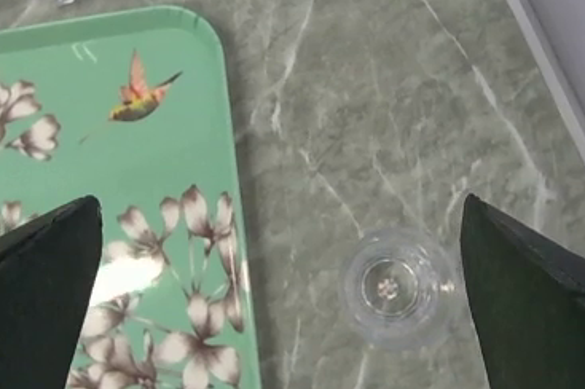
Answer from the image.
For the fingers to line up with the tray located at (204, 43), the hand should shift 6.2 cm left.
The along-axis distance from the fingertips to the tray located at (204, 43) works out to 24.8 cm.
